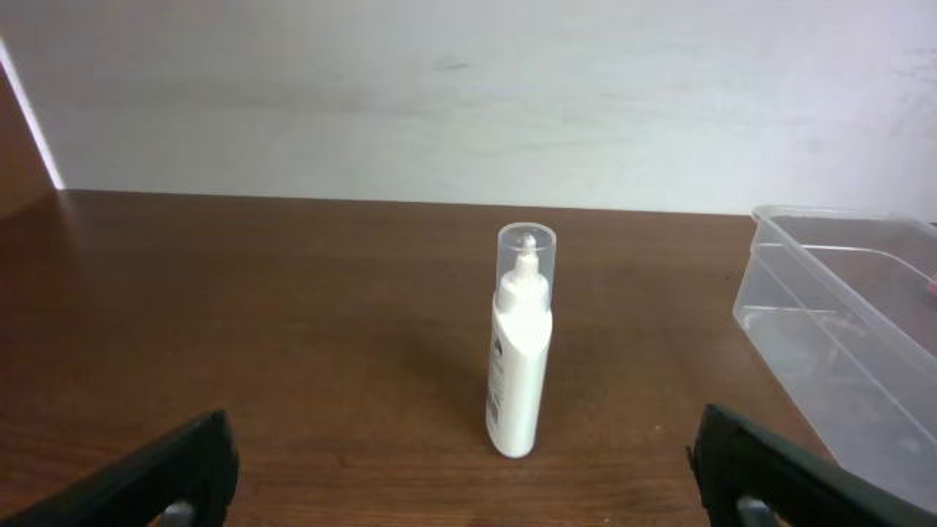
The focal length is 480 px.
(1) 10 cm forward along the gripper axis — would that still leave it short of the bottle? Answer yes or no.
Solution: Yes
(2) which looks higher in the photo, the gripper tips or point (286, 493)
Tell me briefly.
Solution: In the photo, the gripper tips appear higher than point (286, 493).
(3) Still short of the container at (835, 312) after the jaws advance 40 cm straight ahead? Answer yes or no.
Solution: No
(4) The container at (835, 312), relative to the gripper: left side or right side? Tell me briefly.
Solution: I'm going with right.
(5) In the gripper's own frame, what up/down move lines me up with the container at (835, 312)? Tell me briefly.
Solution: It's 8.2 cm down in the gripper's frame.
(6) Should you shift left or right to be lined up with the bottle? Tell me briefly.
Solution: Right, as far as I can tell.
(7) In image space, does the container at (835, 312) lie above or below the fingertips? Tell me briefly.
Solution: In the image, the container at (835, 312) is above the fingertips.
